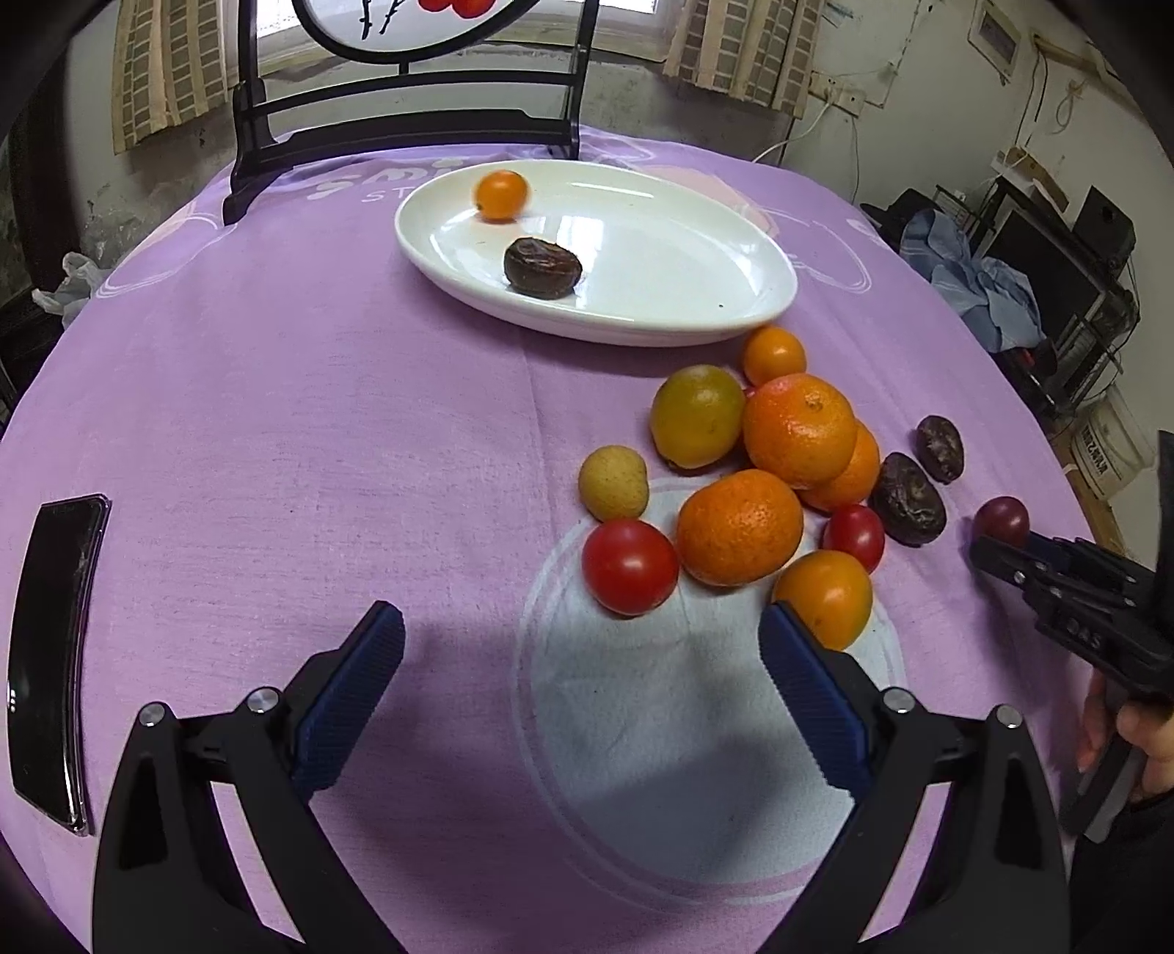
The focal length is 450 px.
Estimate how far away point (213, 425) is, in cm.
15.8
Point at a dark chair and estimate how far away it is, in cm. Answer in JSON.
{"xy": [404, 125], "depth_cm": 32.3}
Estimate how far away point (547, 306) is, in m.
0.175
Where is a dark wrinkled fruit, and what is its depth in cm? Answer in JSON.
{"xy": [544, 268], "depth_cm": 21.1}
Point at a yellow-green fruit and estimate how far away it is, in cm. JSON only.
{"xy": [613, 483], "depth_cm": 15.2}
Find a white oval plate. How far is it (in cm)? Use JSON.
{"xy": [705, 294], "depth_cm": 25.7}
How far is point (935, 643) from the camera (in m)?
0.152
